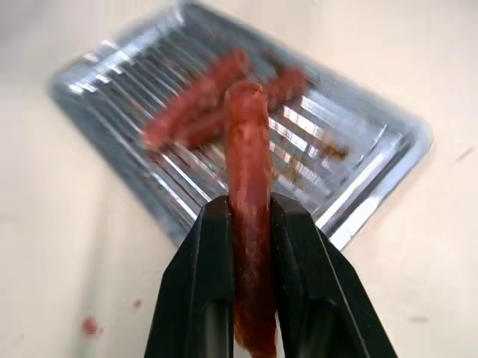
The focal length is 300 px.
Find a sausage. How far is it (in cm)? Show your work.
Location: (203, 95)
Edges: (144, 143), (248, 57)
Apparent size = sqrt((248 - 144)**2 + (143 - 57)**2) = 135 px
True size ~ 9.6 cm
Depth = focal length * true size / apparent size = 300 * 9.6 / 135 = 21.3 cm
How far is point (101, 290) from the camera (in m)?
0.17
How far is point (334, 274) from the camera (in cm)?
6.0
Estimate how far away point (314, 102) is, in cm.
19.4
